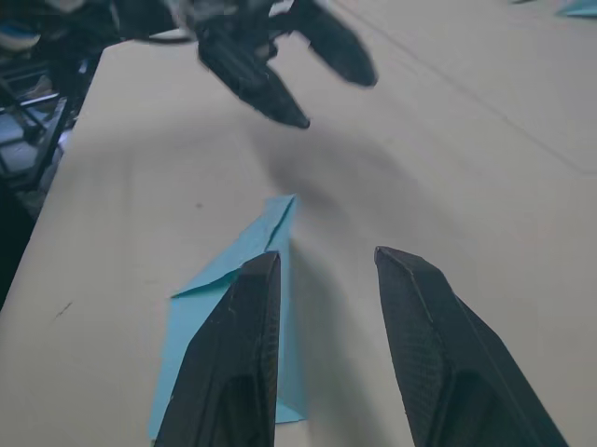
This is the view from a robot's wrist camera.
Is pixel (229, 129) or is pixel (143, 325) the farther one from the camera?
pixel (229, 129)
How far is pixel (316, 410) from me, looking through this camera?
6.0 inches
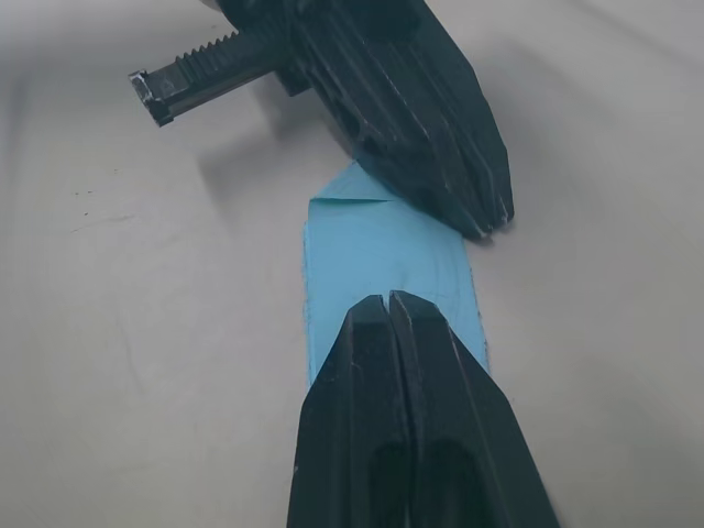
Is pixel (178, 494) or is pixel (149, 217) the farther one from the camera?
pixel (149, 217)
How far is the paper at pixel (374, 242) from me, looking through this camera?
4.6 inches
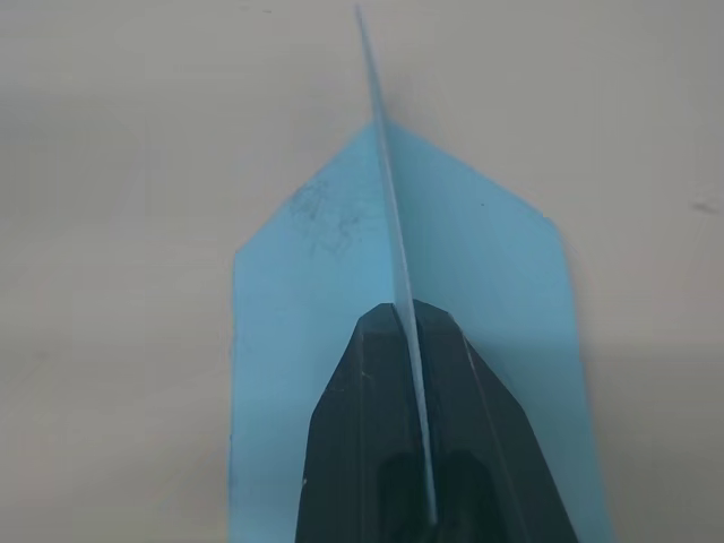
Is pixel (515, 405) or is pixel (197, 334) the farther one from the camera?
pixel (197, 334)
How far is pixel (293, 389) from me, looking through this camera?
3.8 inches
